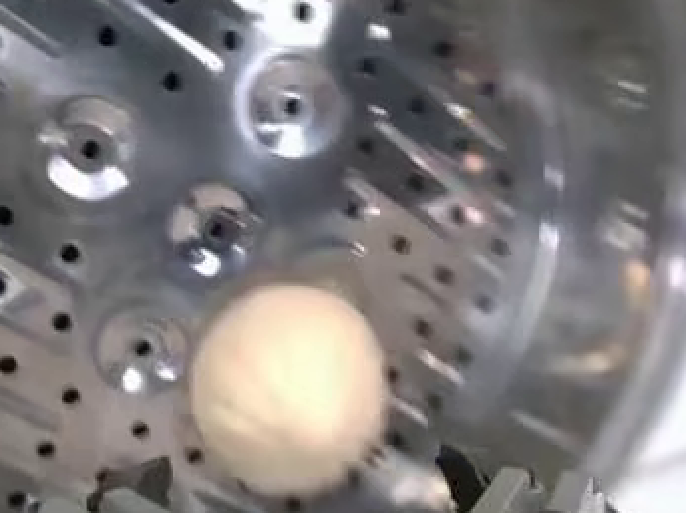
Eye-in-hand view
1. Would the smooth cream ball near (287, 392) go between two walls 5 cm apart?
no
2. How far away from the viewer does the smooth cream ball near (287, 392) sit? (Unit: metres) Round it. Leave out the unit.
0.21
